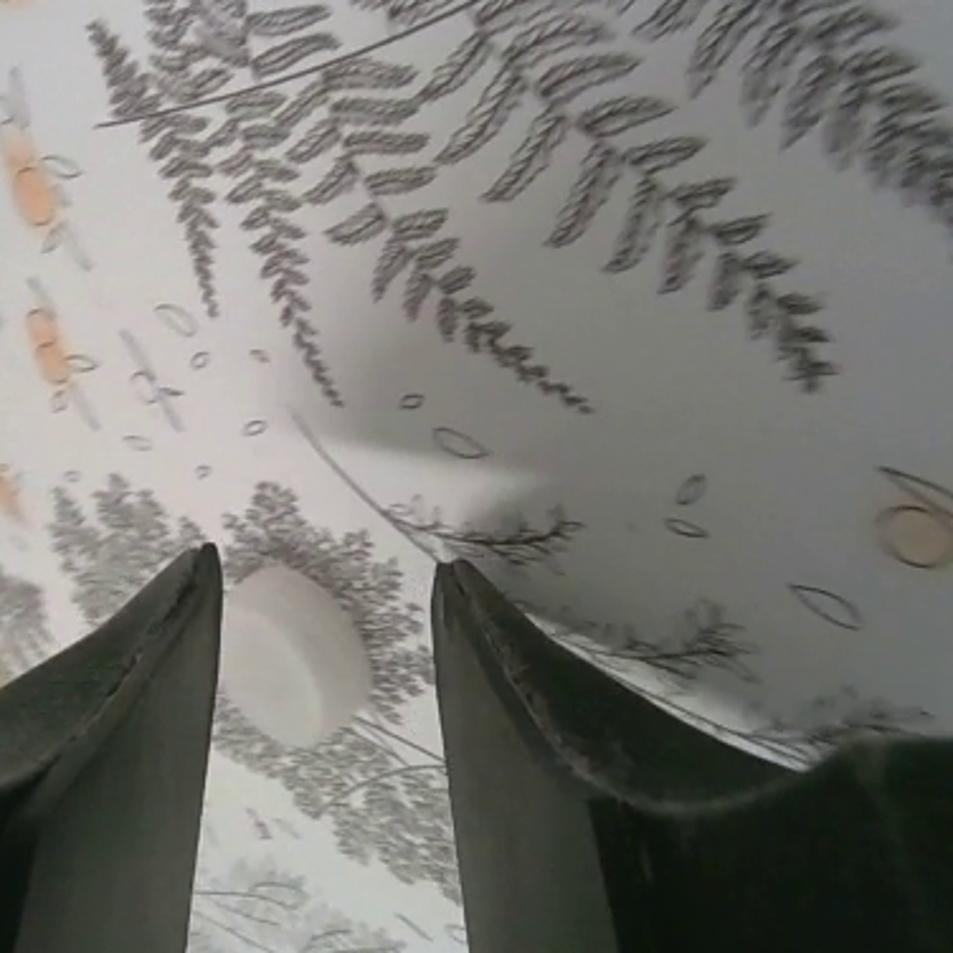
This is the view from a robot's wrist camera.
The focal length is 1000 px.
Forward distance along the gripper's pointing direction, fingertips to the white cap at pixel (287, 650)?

That'd be 9 mm.

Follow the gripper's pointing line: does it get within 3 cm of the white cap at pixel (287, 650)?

no

